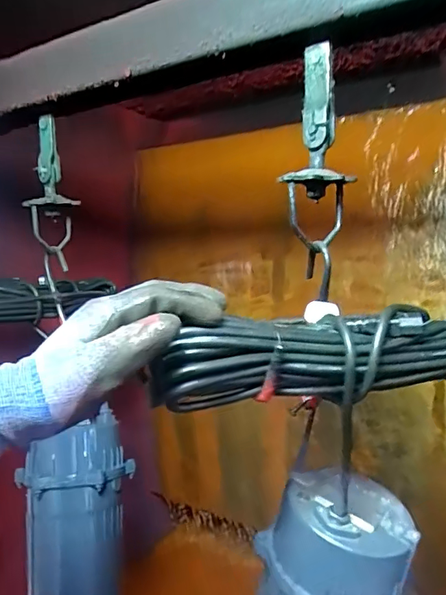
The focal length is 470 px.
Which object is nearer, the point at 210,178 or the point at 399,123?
the point at 399,123

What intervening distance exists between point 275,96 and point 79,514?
119.0cm

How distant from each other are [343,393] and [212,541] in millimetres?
1625

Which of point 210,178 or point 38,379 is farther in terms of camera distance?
point 210,178

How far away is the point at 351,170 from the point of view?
1.233m

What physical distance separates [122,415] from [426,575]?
0.956 metres

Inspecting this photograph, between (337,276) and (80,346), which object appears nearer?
(80,346)

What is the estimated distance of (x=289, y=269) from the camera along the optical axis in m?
1.261

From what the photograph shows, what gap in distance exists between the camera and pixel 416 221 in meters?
1.121

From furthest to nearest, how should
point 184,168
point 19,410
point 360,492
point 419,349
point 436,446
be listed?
point 184,168
point 436,446
point 360,492
point 419,349
point 19,410

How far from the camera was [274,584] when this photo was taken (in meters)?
0.484

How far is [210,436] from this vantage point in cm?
150.5

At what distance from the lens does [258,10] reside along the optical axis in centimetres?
44.4

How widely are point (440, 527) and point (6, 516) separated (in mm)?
1115

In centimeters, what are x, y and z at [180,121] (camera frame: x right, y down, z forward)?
(-14.0, -58.1, 155.2)

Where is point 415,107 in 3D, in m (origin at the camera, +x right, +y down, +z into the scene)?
(0.456, -0.448, 1.111)

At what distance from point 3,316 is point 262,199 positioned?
91.5 cm

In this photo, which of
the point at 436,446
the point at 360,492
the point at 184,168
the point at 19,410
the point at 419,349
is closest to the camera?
the point at 19,410

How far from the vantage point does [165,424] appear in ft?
5.015

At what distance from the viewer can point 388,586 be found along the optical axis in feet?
1.485

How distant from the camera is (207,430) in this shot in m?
1.500

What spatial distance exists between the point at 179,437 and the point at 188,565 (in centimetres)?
59.0

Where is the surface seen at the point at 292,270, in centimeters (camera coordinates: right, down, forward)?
(18.7, -7.2, 126.0)
